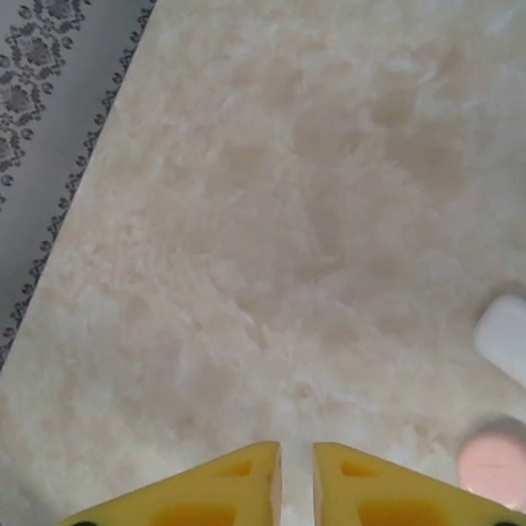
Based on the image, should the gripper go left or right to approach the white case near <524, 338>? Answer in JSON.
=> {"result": "right"}
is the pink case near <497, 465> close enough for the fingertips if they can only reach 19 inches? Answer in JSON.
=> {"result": true}
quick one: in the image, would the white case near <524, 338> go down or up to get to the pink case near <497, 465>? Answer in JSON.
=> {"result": "down"}
